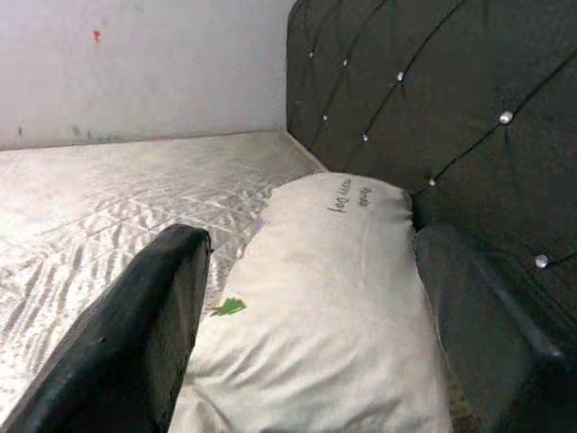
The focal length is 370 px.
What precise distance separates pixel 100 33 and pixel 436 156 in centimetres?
122.6

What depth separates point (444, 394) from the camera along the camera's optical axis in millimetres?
387

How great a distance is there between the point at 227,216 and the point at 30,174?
0.71 m

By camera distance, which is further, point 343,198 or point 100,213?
point 100,213

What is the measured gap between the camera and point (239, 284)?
53.7 cm

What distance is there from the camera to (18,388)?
519 mm

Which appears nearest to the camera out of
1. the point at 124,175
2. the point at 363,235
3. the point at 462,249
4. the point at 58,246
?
the point at 462,249

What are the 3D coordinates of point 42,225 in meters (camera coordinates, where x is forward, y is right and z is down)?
(0.901, -0.607, 0.028)

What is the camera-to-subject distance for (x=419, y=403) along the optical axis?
0.38 meters

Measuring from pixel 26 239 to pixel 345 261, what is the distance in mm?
762

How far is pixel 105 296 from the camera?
0.07 metres

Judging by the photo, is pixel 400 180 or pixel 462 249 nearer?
pixel 462 249

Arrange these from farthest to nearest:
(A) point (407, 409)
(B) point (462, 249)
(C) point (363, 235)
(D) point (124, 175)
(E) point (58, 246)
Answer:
(D) point (124, 175) → (E) point (58, 246) → (C) point (363, 235) → (A) point (407, 409) → (B) point (462, 249)

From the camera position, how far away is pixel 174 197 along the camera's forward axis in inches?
40.75

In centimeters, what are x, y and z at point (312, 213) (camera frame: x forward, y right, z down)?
(62.9, 4.0, -0.1)

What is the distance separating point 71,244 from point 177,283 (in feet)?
2.92

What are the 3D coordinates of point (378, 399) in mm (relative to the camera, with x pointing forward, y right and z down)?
(388, 95, 197)

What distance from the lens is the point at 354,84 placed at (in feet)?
3.24

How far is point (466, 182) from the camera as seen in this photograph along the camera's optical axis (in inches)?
25.96

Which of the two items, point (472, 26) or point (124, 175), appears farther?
point (124, 175)

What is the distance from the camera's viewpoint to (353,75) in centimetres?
98.5

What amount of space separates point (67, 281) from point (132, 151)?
2.451ft
